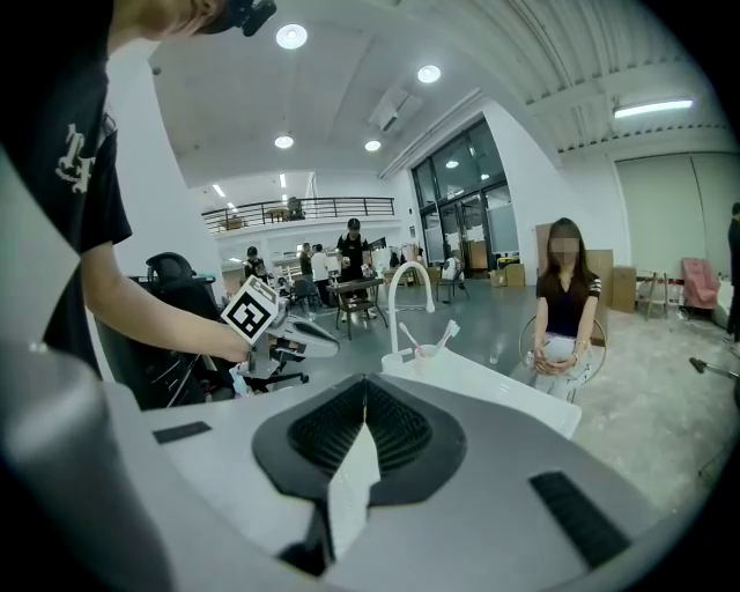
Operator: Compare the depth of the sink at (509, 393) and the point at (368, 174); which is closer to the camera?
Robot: Looks like the sink at (509, 393).
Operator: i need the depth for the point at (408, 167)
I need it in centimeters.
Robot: The depth is 561.9 cm.
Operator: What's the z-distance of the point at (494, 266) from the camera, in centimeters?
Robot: The camera is 420.7 cm from the point at (494, 266).
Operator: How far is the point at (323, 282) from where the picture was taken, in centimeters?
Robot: It's about 441.2 cm away.
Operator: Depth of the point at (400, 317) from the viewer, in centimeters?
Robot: Approximately 273.4 cm.
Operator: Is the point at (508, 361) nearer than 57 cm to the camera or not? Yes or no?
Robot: No.
